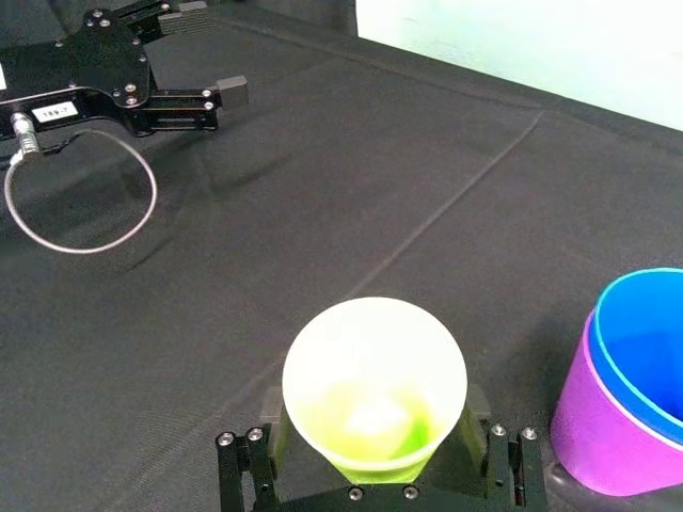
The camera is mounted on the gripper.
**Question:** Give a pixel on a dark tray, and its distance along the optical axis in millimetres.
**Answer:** Dark tray not found.

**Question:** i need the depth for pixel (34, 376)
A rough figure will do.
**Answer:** About 255mm.

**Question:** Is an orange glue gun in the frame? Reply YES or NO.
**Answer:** NO.

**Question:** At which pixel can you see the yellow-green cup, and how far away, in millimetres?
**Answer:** (374, 389), 181mm

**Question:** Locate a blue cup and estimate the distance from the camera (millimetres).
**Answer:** (646, 341), 178mm

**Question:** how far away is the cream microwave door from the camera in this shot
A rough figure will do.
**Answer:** Not in view.

